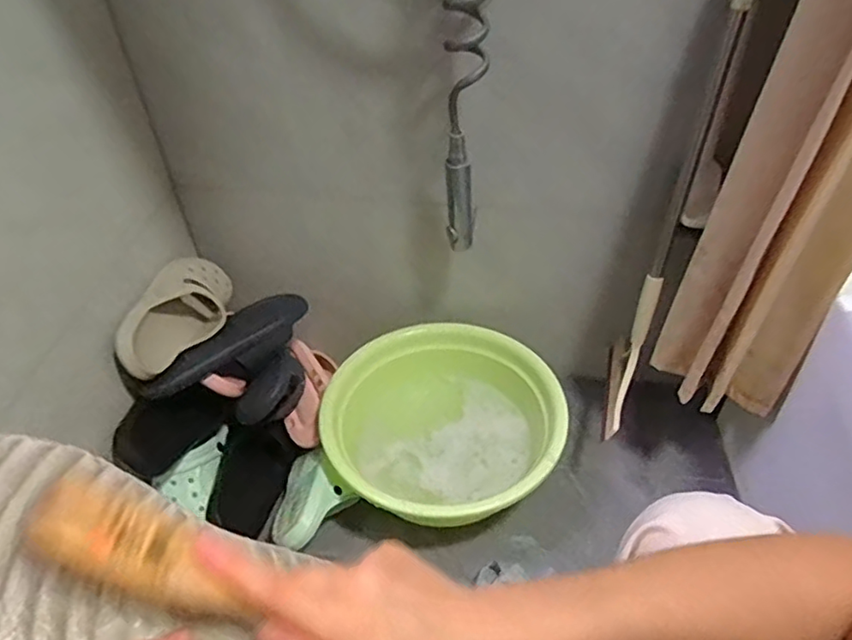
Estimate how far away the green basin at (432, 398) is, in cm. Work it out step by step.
Edge pixels: (318, 425), (569, 425)
Real size: about 38.0 cm
Size in the image = 569 - 318 = 251 px
Focal length: about 620 px
Depth = focal length * real size / size in the image = 620 * 38.0 / 251 = 93.9 cm
